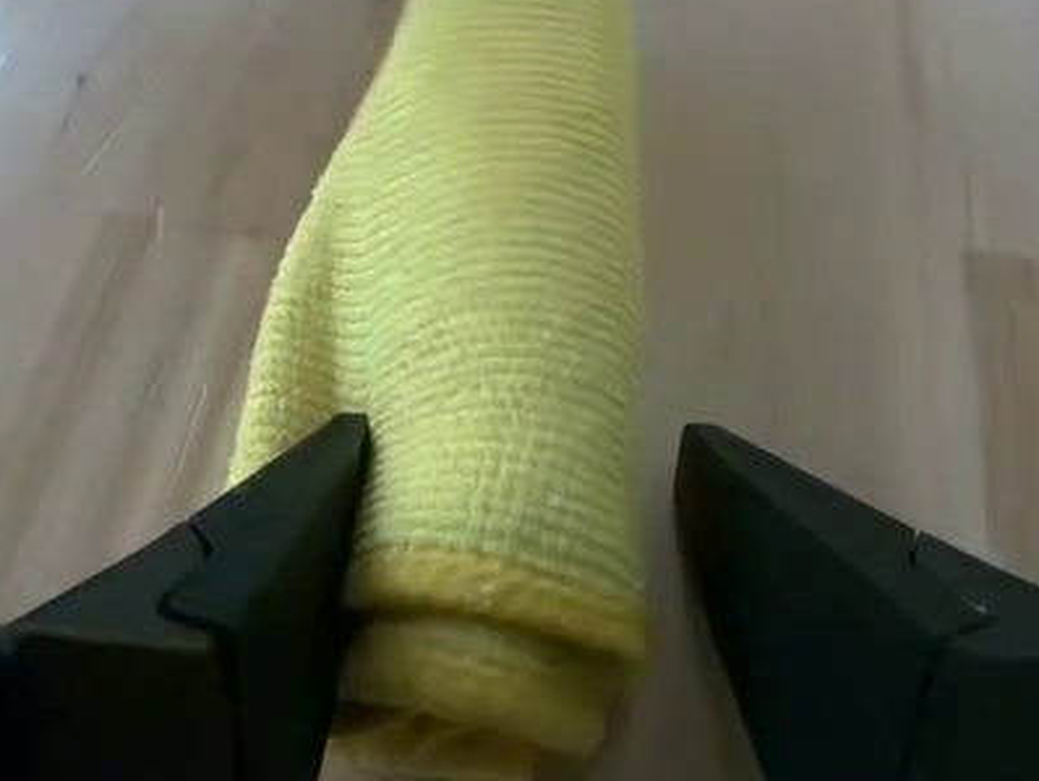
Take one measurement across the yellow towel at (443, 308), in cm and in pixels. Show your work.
Actual span ≈ 4.9 cm
Endpoints: (268, 310), (639, 307)
Apparent span = √((639 − 268)² + (310 − 307)²) = 371 px
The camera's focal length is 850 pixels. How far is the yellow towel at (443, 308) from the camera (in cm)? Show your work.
Depth = focal length × actual span ÷ apparent span = 850 × 4.9 ÷ 371 = 11.2 cm
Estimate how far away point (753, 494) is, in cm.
8.8
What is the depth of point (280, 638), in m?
0.068
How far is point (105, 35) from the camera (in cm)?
17.0
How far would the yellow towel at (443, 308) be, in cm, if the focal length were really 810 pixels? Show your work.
Depth = focal length × actual span ÷ apparent span = 810 × 4.9 ÷ 371 = 10.7 cm
